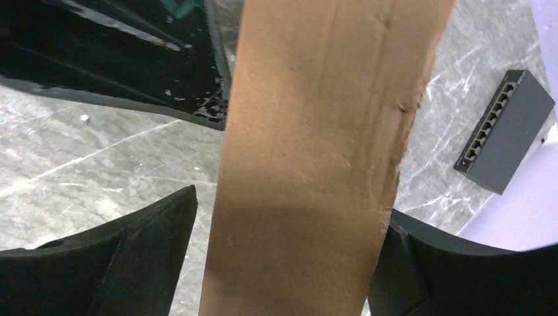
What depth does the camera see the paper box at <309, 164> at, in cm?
8.2 cm.
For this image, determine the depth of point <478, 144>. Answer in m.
Estimated at 0.405 m.
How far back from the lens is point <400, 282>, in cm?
The depth is 8.5 cm.
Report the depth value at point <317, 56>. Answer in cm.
I'd say 7.5 cm.
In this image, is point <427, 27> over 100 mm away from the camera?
no
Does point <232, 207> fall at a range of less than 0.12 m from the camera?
yes
